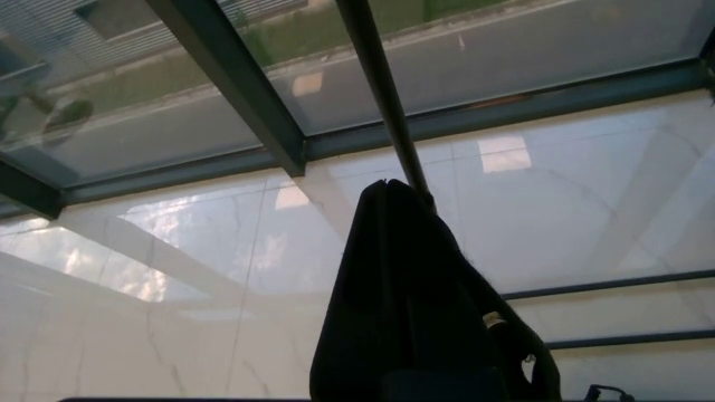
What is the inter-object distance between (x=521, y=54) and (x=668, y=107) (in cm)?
54.1

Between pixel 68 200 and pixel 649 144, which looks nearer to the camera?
pixel 649 144

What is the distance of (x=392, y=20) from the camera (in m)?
1.137

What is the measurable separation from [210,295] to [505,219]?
1.108m

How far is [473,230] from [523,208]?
18.3 cm

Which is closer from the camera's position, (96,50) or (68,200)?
(96,50)

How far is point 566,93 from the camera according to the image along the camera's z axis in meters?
1.325

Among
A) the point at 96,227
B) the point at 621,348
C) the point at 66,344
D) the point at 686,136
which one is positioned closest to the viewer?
the point at 621,348

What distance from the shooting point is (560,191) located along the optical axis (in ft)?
3.964

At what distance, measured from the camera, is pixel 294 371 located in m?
1.169

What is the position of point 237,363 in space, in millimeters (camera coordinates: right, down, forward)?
(-391, 536, 1237)

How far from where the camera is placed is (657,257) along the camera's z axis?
103.2 centimetres

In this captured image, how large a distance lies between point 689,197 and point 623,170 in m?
0.182

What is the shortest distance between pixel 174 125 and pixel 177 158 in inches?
8.90

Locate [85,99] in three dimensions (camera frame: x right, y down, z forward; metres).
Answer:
(-1.027, -0.408, 1.393)

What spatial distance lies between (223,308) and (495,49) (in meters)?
1.327

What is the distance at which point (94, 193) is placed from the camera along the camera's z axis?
71.97 inches

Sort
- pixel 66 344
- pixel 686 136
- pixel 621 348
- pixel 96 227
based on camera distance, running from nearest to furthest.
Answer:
pixel 621 348 < pixel 686 136 < pixel 66 344 < pixel 96 227

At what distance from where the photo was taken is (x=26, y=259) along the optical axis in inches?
71.67

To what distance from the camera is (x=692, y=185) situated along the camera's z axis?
1.098m

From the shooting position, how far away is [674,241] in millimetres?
1040

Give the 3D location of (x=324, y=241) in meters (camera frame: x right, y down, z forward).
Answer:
(-0.105, 0.136, 1.360)
